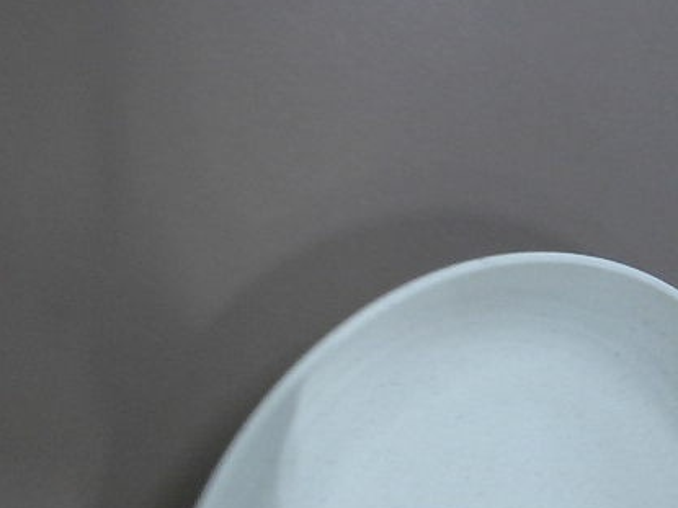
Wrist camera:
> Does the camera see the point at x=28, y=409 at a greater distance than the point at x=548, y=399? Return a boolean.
false
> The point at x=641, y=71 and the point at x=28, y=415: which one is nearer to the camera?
the point at x=28, y=415
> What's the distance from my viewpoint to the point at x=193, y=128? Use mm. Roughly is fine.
204 millimetres
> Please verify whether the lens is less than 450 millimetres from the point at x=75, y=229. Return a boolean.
true
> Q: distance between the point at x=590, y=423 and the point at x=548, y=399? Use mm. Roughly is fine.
17 millimetres
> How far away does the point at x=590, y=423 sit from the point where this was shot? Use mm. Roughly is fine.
227 millimetres
